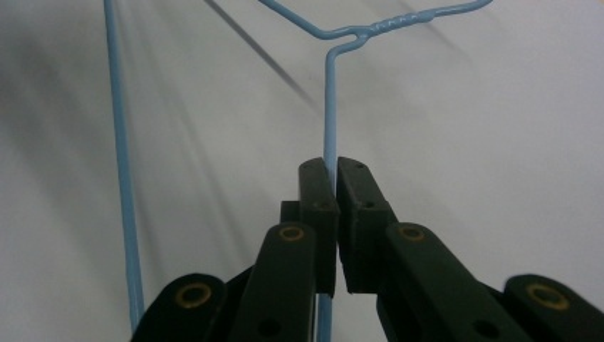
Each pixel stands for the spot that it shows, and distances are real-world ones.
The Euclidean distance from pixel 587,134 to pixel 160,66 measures 25.7 cm.
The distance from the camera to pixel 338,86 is 18.6 cm.
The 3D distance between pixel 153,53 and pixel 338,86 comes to 11.4 cm.
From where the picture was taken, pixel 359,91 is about 18.5 cm away.
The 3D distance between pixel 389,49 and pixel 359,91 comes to 3.8 cm.
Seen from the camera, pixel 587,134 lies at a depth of 18.2 cm.
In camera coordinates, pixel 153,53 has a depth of 18.8 cm.
